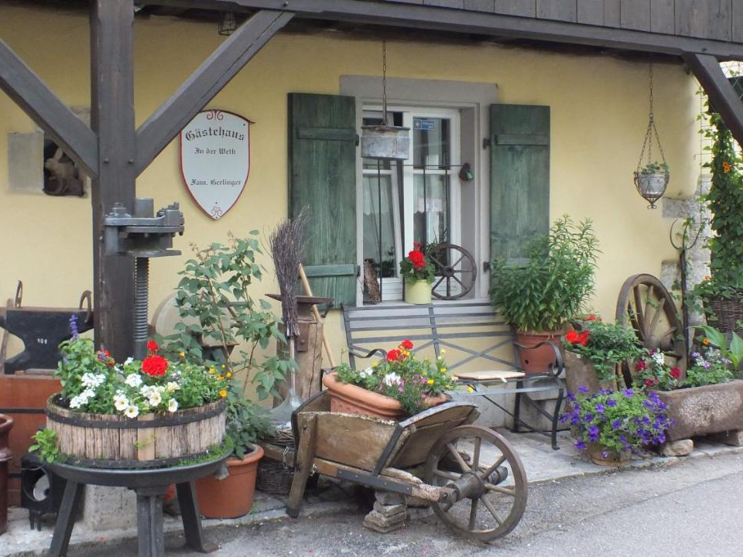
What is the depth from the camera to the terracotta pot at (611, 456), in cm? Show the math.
Edge pixels: (584, 451), (631, 459)
True span parallel to the image plane ≈ 29.7 cm
Span in pixels = √((631 − 584)² + (459 − 451)²) = 48 px
Focal length ≈ 960 px
Distance from the camera = focal length × true span ÷ span in pixels = 960 × 29.7 ÷ 48 = 594.0 cm
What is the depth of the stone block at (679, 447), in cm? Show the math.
Edge pixels: (660, 451), (694, 446)
True span parallel to the image plane ≈ 22.5 cm
Span in pixels = √((694 − 660)² + (451 − 446)²) = 34 px
Distance from the camera = focal length × true span ÷ span in pixels = 960 × 22.5 ÷ 34 = 635.3 cm
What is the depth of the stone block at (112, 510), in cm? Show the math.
Edge pixels: (83, 508), (136, 508)
True span parallel to the image plane ≈ 25.9 cm
Span in pixels = 136 − 83 = 53 px
Distance from the camera = focal length × true span ÷ span in pixels = 960 × 25.9 ÷ 53 = 469.1 cm
